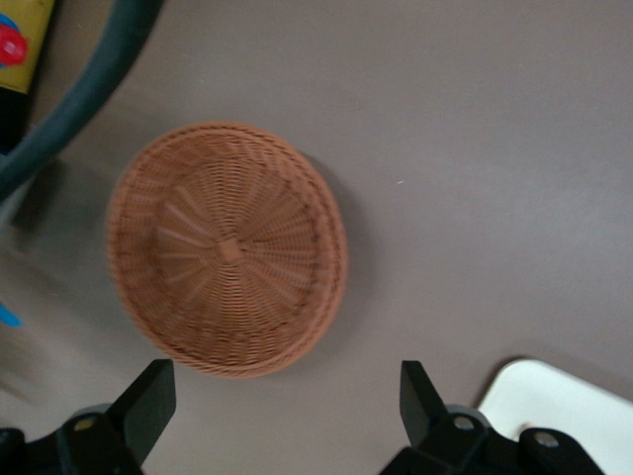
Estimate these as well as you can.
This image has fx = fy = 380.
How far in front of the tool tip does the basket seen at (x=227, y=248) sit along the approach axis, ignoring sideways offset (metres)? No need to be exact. Roughly 0.31 meters.
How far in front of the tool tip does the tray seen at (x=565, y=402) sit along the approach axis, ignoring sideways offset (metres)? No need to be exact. Roughly 0.23 meters.
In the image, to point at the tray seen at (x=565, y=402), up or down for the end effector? Down.
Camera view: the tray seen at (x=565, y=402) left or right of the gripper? Right.
